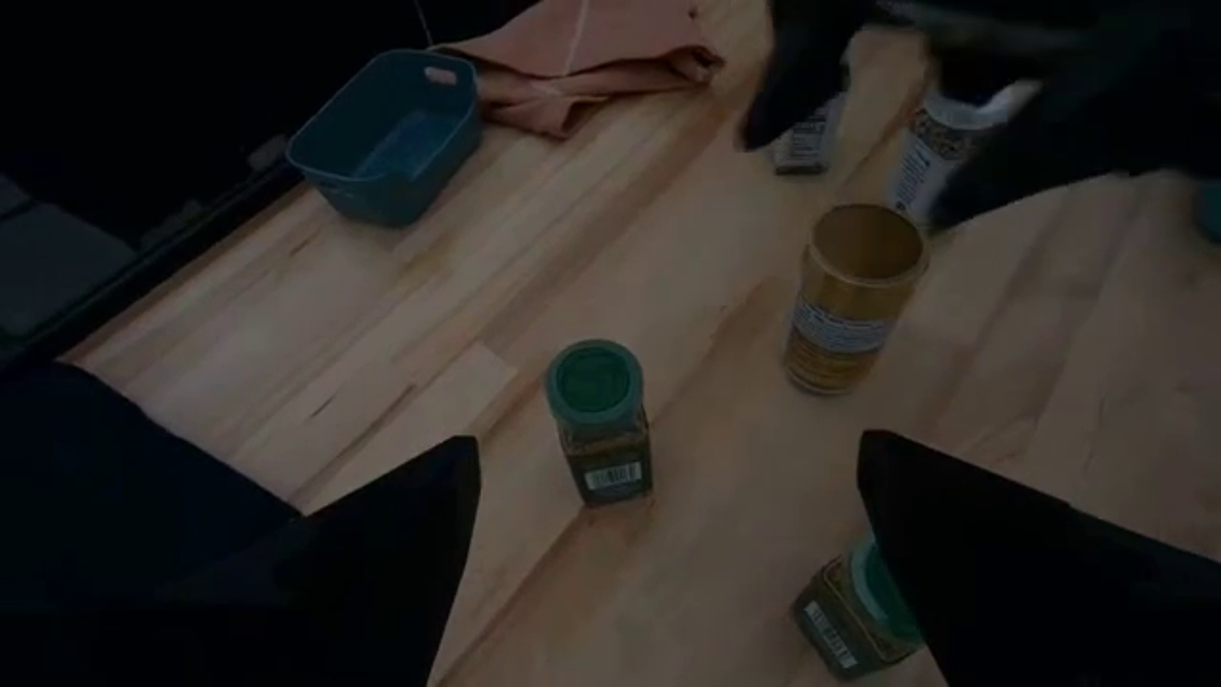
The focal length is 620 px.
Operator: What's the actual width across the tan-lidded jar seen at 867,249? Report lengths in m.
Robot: 0.051 metres
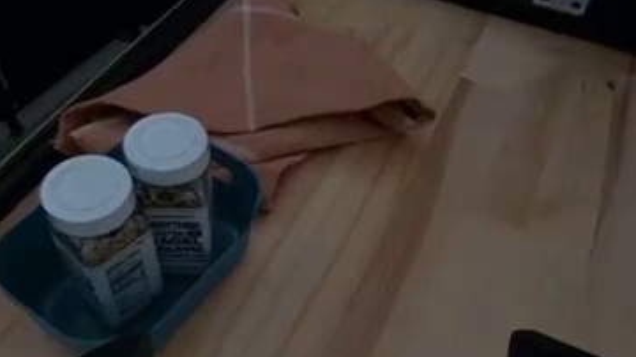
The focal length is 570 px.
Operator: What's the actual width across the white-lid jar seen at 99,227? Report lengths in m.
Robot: 0.048 metres
